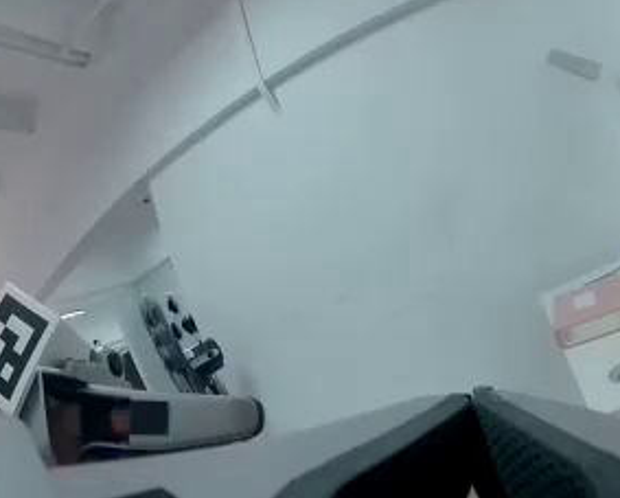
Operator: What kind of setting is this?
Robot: An indoor room with plain white walls
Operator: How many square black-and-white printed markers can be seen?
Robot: There is one black-and-white marker, at the left edge.
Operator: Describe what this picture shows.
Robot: A tilted wide-angle view of a pale indoor room shows dark gripper parts at the bottom, a black-and-white marker and a grey and black object at the lower left, and a partly visible red and white item at the right edge.
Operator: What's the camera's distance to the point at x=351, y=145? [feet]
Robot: approx. 4.8 feet
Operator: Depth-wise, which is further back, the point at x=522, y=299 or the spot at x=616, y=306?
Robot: the point at x=522, y=299
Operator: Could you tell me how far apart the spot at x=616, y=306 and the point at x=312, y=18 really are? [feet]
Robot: approx. 5.7 feet
